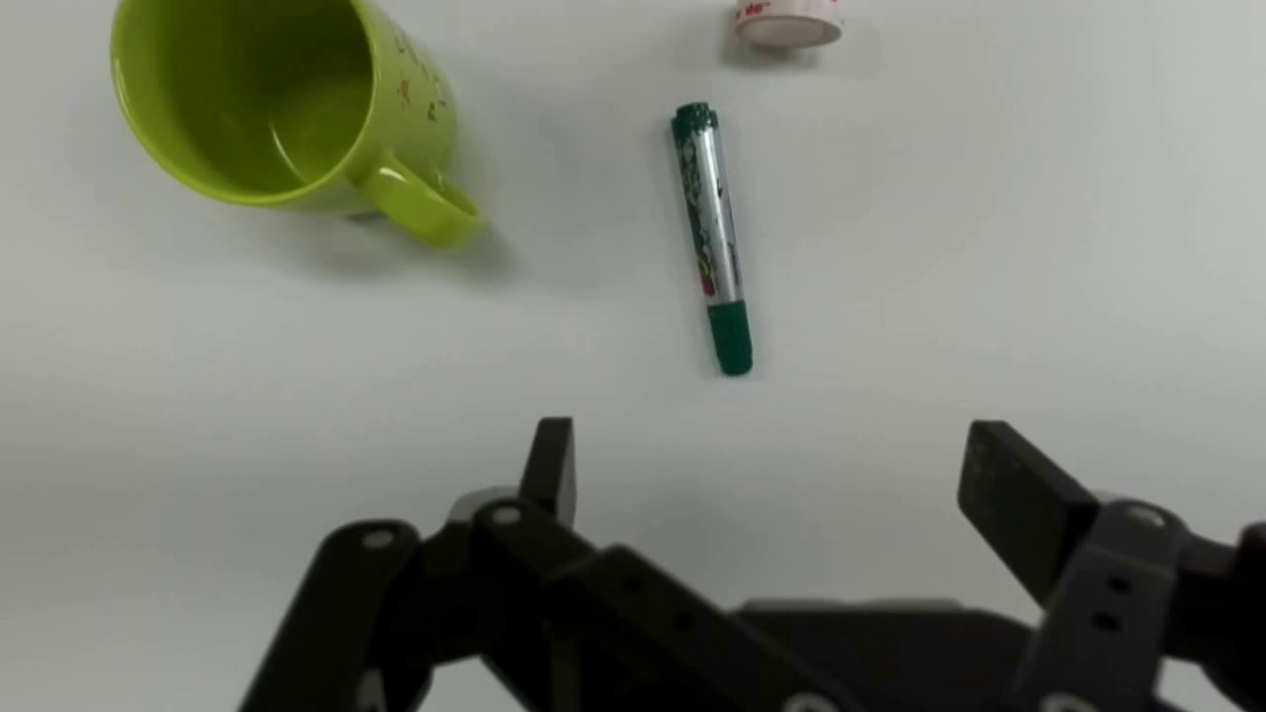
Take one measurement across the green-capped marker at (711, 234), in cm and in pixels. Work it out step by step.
Actual size: about 11.8 cm
Opposite edges: (691, 104), (733, 376)
Size in pixels = sqrt((733 - 691)^2 + (376 - 104)^2) = 275 px
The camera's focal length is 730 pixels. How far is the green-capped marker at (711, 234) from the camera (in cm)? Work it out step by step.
Depth = focal length * actual size / size in pixels = 730 * 11.8 / 275 = 31.3 cm
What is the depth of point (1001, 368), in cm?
33.2
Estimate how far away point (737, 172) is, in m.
0.319
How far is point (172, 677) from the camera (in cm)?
35.8
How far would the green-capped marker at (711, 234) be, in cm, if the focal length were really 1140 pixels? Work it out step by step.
Depth = focal length * actual size / size in pixels = 1140 * 11.8 / 275 = 48.9 cm
